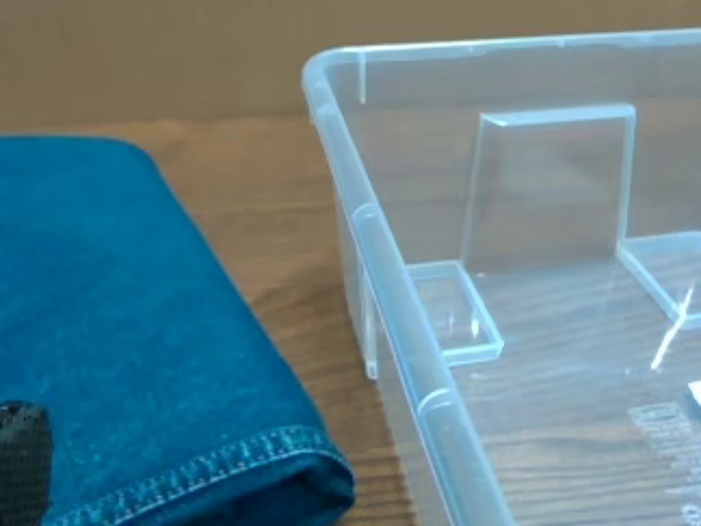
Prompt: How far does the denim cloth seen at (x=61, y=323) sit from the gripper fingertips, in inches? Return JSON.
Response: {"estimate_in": 9.2}

